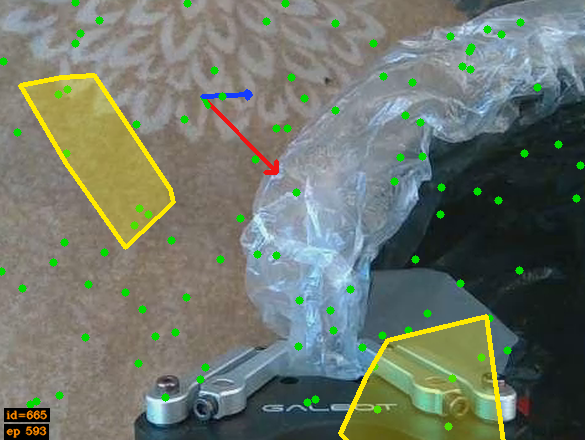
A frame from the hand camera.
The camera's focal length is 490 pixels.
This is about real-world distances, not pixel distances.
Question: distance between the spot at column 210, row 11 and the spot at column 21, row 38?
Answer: about 20.6 centimetres

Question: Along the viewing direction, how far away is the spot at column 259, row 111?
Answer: about 54.5 centimetres

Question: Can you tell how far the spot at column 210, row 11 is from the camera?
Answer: about 57.2 centimetres

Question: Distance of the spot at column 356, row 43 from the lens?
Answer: about 60.2 centimetres

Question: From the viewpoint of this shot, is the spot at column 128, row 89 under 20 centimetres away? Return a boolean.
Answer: false

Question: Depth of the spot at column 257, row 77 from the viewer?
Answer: about 55.8 centimetres

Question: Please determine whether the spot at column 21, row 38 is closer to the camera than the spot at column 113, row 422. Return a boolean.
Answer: false

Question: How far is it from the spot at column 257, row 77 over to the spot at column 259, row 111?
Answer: about 4.3 centimetres

